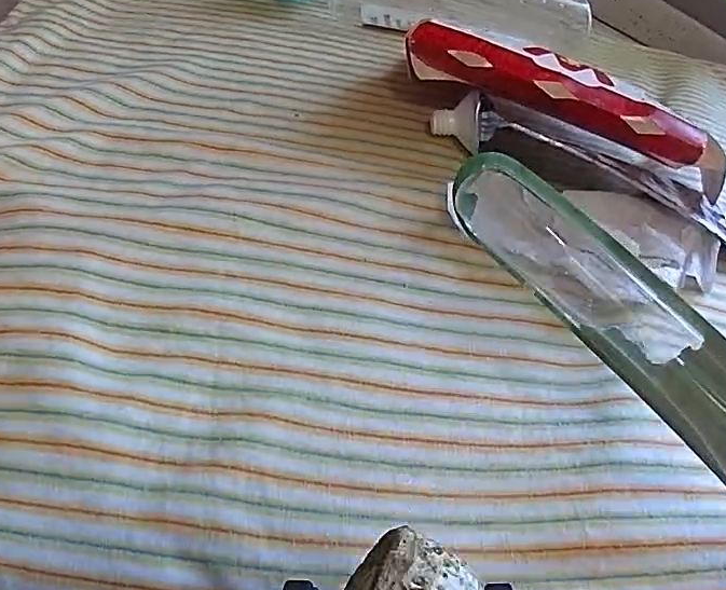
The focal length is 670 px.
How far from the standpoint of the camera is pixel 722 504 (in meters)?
0.190

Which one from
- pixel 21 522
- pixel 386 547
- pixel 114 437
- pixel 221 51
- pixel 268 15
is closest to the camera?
pixel 386 547

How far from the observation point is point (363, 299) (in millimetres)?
228

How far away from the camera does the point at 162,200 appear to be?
23.8 cm

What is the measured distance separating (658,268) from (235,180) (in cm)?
17.4

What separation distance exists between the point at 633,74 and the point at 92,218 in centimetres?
40.0

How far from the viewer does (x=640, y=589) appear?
0.168m

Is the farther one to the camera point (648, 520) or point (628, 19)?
point (628, 19)

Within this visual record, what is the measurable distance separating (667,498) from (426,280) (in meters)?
0.113

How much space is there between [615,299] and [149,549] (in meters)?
0.131

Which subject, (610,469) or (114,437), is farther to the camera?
(610,469)

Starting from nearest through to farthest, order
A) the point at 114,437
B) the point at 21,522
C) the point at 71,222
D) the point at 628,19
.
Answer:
the point at 21,522 < the point at 114,437 < the point at 71,222 < the point at 628,19

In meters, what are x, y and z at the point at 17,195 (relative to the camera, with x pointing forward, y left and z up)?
(0.225, 0.128, 0.043)

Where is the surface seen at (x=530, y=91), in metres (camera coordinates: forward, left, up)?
(0.273, -0.070, 0.090)

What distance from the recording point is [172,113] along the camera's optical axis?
11.07 inches

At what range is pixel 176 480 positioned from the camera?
16.7cm

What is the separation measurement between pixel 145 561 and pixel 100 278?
0.096m

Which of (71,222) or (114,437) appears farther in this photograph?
(71,222)

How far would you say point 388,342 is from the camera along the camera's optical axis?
0.218 metres

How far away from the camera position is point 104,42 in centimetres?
31.4

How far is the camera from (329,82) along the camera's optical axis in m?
0.327

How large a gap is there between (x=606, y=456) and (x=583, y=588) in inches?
1.79

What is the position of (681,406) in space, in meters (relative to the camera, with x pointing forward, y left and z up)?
(0.143, -0.075, -0.024)
